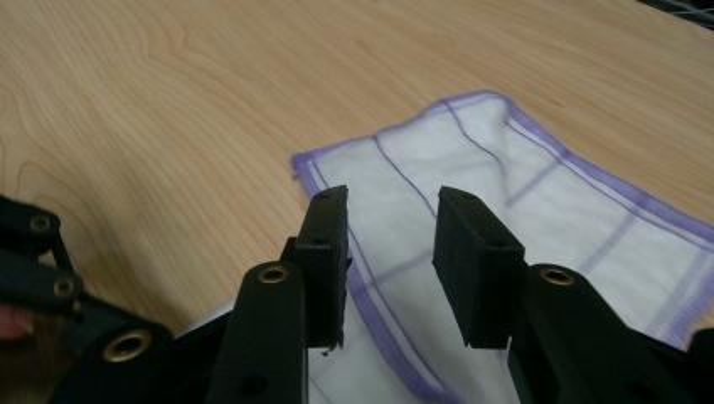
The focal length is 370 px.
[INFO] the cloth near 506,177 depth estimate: 0.202m
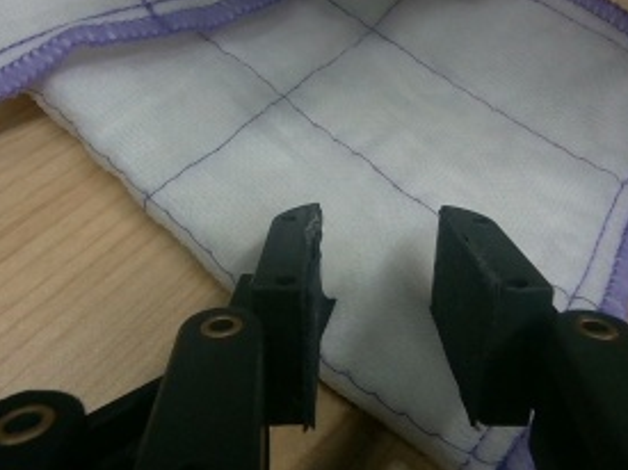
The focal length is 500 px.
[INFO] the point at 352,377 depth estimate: 0.102m
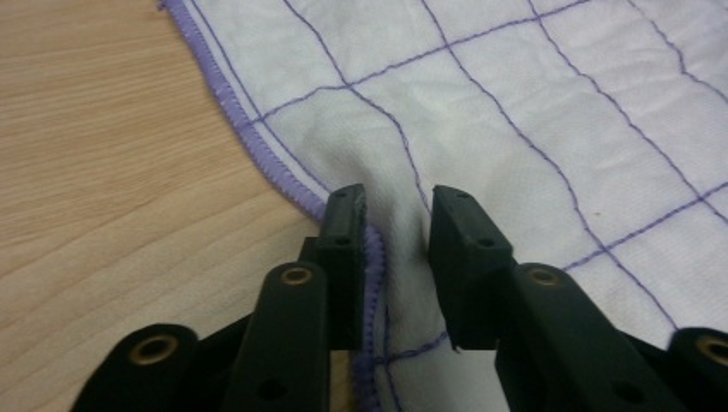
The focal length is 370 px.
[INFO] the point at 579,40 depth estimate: 0.162m
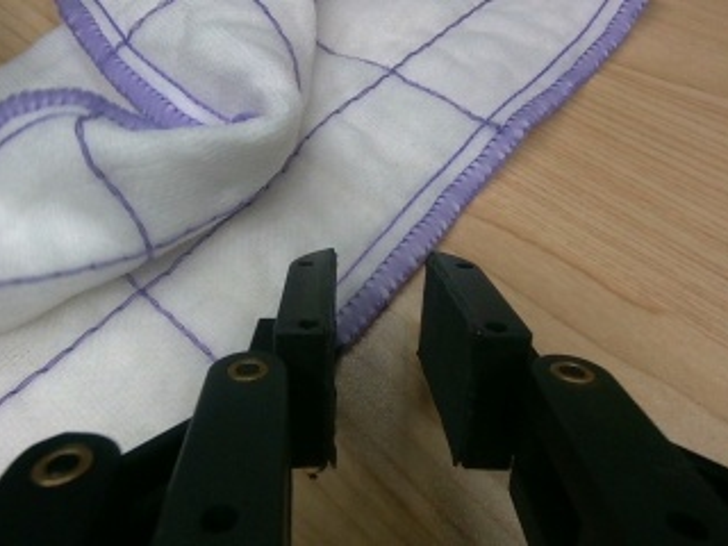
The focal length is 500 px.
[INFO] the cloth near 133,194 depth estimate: 0.105m
